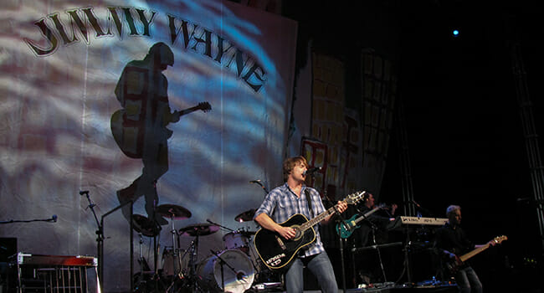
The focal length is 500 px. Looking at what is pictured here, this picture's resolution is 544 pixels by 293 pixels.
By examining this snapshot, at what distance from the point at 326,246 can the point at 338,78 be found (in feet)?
11.3

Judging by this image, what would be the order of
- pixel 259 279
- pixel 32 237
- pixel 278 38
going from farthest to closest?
pixel 278 38 > pixel 259 279 > pixel 32 237

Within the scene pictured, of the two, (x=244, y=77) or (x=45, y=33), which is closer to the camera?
(x=45, y=33)

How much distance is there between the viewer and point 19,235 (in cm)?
666

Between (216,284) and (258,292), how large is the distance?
60cm

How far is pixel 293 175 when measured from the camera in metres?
4.55

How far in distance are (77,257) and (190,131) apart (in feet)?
11.8

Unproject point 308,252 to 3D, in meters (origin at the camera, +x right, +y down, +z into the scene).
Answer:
(0.30, 0.89, 4.22)

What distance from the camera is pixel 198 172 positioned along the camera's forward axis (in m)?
8.10

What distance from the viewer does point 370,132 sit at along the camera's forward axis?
10812 millimetres

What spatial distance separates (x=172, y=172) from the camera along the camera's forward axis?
7.87 m

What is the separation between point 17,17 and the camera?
7238 millimetres

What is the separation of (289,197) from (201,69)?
4572 millimetres

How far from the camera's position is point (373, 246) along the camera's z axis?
8.06 metres

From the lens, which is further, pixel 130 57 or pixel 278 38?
pixel 278 38

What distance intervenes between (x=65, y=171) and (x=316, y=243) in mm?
4333

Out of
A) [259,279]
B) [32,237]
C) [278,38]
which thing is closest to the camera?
[32,237]

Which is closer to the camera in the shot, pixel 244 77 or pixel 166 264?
pixel 166 264

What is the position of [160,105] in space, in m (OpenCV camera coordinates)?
(-1.77, -0.64, 8.00)

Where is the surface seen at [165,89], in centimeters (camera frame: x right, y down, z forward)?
(-171, -91, 810)

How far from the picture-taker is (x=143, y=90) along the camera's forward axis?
311 inches

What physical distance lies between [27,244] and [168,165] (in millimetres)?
2246

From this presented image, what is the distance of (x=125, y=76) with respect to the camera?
779cm
